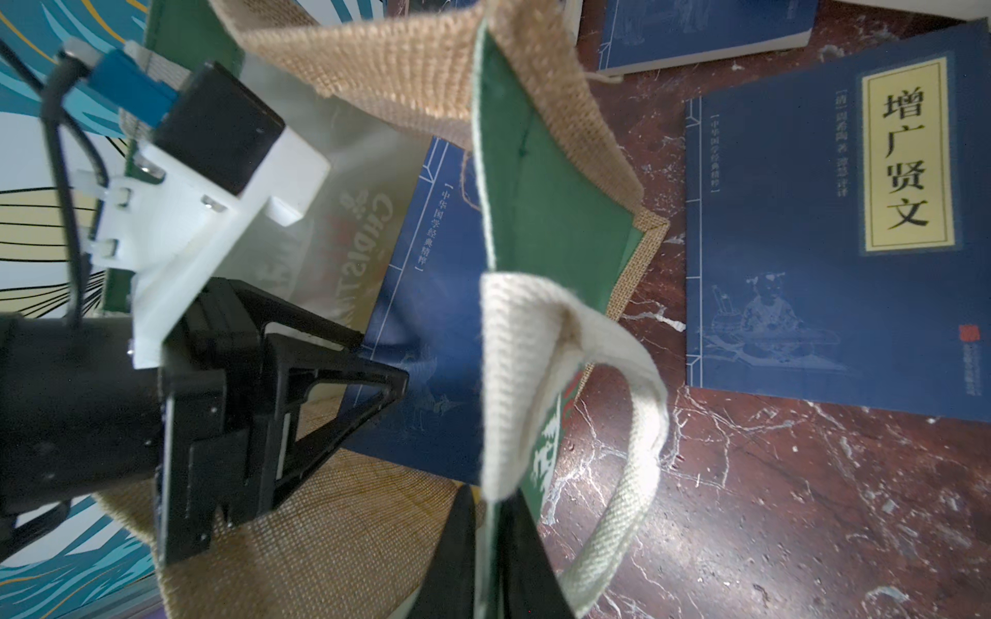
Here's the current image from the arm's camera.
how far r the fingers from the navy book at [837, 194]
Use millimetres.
250 mm.

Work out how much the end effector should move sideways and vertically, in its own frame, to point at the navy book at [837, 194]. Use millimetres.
Right: 199 mm, up: 52 mm.

